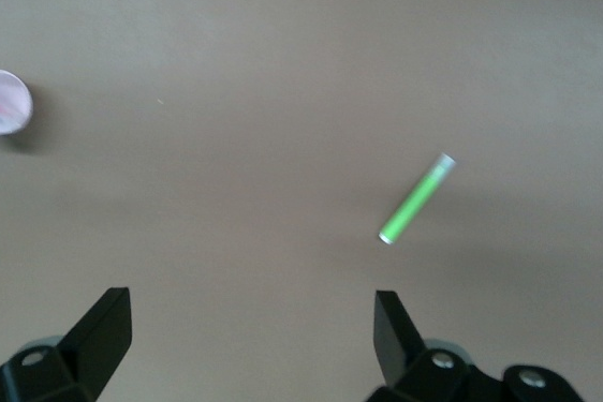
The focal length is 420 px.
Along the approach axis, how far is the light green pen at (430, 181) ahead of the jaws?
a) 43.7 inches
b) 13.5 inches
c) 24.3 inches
b
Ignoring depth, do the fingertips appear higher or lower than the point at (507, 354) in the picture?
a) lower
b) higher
b
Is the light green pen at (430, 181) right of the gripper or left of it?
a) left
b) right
b
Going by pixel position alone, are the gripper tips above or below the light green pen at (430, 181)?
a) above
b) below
b
